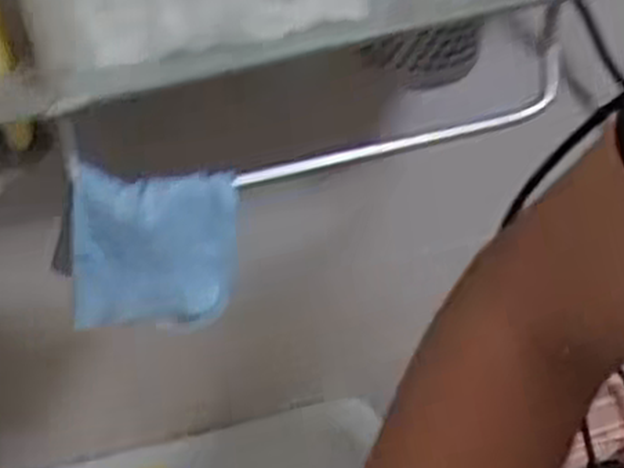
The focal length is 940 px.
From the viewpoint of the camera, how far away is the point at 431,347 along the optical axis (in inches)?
16.99

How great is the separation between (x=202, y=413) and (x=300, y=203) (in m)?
0.21

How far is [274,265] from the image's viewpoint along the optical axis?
26.03 inches

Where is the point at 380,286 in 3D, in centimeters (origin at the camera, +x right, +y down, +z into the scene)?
(4.9, 3.9, 71.0)

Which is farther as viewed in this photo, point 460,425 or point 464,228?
point 464,228

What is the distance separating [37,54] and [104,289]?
0.385 ft

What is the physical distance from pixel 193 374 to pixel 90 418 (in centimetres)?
8.7

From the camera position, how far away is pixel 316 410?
2.527ft

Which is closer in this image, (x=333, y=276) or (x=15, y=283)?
(x=15, y=283)

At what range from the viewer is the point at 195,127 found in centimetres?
48.4

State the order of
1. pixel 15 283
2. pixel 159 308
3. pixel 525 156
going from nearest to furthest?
pixel 159 308 < pixel 15 283 < pixel 525 156

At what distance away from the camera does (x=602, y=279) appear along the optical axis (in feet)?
1.28

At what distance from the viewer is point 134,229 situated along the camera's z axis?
0.45m

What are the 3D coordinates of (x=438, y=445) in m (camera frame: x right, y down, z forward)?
(0.054, 0.092, 0.422)

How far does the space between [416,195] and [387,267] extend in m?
0.07

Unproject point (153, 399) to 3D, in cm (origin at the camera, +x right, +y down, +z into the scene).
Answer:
(-12.1, 12.8, 71.3)

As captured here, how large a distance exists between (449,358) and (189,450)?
37.9cm

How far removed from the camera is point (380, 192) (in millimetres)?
644

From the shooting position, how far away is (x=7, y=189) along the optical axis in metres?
0.45

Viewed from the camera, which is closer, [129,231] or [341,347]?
[129,231]

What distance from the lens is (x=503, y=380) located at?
40.9 centimetres

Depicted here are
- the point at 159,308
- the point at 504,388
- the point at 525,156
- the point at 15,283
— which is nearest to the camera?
the point at 504,388

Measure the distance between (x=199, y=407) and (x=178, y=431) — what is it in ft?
0.09
